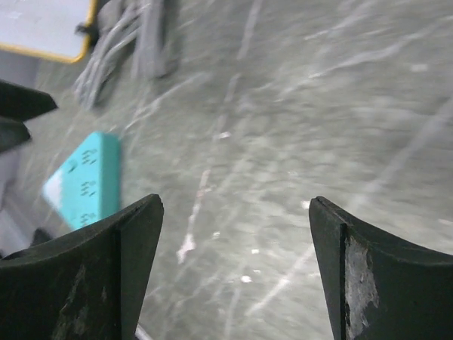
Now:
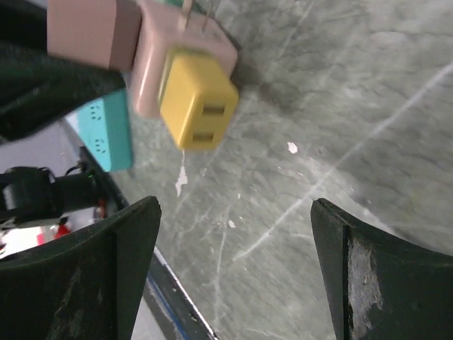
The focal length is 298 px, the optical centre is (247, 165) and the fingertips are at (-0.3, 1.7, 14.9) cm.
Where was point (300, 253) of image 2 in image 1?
[317, 289]
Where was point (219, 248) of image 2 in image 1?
[229, 307]
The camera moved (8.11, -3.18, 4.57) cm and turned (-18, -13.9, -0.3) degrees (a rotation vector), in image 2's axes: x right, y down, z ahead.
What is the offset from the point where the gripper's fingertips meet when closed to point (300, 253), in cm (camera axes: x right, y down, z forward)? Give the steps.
Match in image 1: (317, 289)
Lens distortion: small
Corrected for the turn = (317, 289) rotated by (18, 13.9, 0.3) degrees = (390, 195)
Shift in x = 390 − 300 = 90 px
Pixels from centre = 390 − 247 = 143 px
Depth = (focal length × move right − pixels from centre × move ahead) ÷ shift = (298 × 8.11 − 143 × 4.57) ÷ 90 = (2416.78 − 653.51) ÷ 90 = 1763.27 ÷ 90 = 19.6 cm
Right of the camera = (x − centre x) × depth ÷ focal length = (300 − 247) × 19.6 ÷ 298 = 3.5 cm
Down from the camera = (y − centre y) × depth ÷ focal length = (253 − 165) × 19.6 ÷ 298 = 5.8 cm
From the fingertips = (right, down, depth) − fingertips = (3.5, 5.8, 19.6) − (-0.3, 1.7, 14.9) = (3.8, 4.1, 4.7) cm
Between the fingers? no
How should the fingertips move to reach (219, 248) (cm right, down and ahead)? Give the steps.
Match in image 1: (229, 307)
Lens distortion: small
Corrected for the turn = (229, 307) rotated by (18, 13.9, 0.3) degrees = (300, 205)
Shift in x = 300 − 219 = 81 px
Pixels from centre = 300 − 247 = 53 px
Depth = (focal length × move right − pixels from centre × move ahead) ÷ shift = (298 × 8.11 − 53 × 4.57) ÷ 81 = (2416.78 − 242.21) ÷ 81 = 2174.57 ÷ 81 = 26.8 cm
Right of the camera = (x − centre x) × depth ÷ focal length = (219 − 247) × 26.8 ÷ 298 = -2.5 cm
Down from the camera = (y − centre y) × depth ÷ focal length = (248 − 165) × 26.8 ÷ 298 = 7.5 cm
From the fingertips = (right, down, depth) − fingertips = (-2.5, 7.5, 26.8) − (-0.3, 1.7, 14.9) = (-2.2, 5.8, 11.9) cm
Between the fingers? no
